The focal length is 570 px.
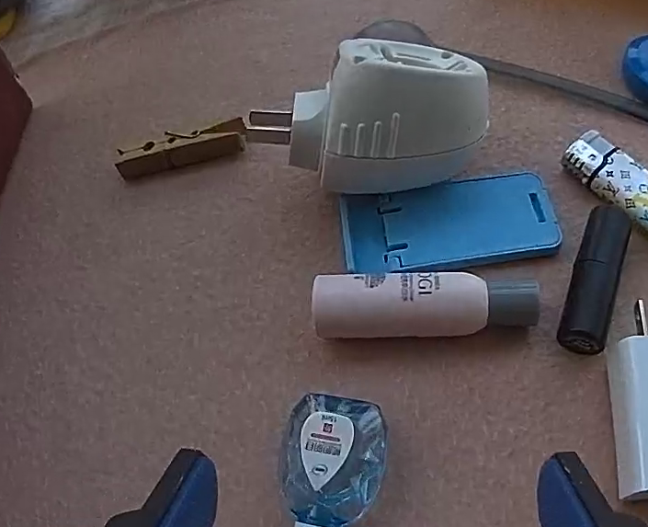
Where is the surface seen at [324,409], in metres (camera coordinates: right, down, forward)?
(0.000, 0.041, 0.157)

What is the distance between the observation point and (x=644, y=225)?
182 mm

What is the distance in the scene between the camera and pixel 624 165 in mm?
193

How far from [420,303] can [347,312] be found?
0.022 metres

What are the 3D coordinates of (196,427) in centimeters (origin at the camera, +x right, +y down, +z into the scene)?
(-4.3, 5.3, 17.9)

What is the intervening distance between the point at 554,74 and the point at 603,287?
0.121 meters

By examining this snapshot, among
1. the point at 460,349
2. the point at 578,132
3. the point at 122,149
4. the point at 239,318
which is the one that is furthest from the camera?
the point at 122,149

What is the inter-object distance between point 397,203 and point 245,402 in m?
0.090

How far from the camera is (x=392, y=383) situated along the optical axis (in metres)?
0.175

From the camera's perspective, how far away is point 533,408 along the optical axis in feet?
0.533

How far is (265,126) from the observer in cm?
21.0

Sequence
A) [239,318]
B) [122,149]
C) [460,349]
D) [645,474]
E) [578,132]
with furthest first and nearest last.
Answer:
[122,149] > [578,132] > [239,318] > [460,349] > [645,474]

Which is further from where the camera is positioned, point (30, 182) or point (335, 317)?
point (30, 182)

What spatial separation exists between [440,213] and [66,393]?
0.154m

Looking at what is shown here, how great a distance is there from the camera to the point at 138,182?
0.796ft

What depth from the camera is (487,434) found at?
16.1 cm

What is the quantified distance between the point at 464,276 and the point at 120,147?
177 mm

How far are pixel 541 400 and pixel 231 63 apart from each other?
218mm

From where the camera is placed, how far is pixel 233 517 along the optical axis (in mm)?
161

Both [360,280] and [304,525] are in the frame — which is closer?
[304,525]

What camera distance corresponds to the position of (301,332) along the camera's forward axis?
0.190 m

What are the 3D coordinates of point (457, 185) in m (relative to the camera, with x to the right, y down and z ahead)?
(0.049, -0.030, 0.207)

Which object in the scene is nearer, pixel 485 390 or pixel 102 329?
pixel 485 390
